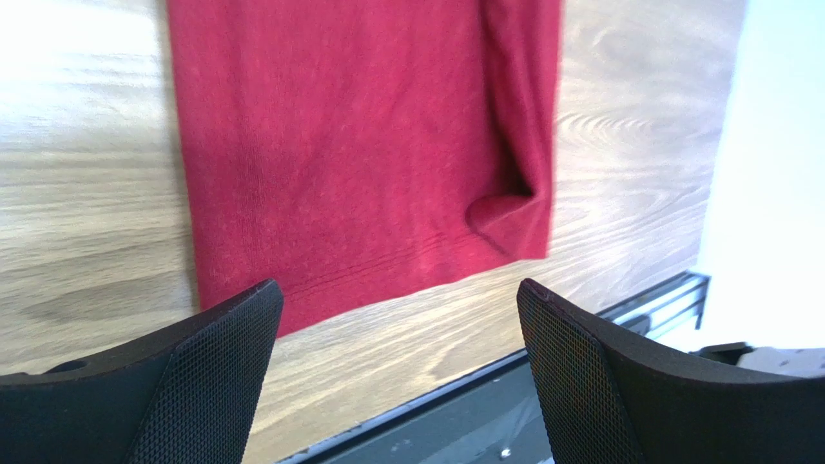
**Question:** By how much should the gripper move forward to bring its tips level with the red cloth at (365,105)?
Options: 11 centimeters | 24 centimeters | 53 centimeters
**Answer:** 11 centimeters

**Question:** Relative to my fingertips, how far to the side is the red cloth?
Options: right: 2 centimeters | left: 2 centimeters
**Answer:** left: 2 centimeters

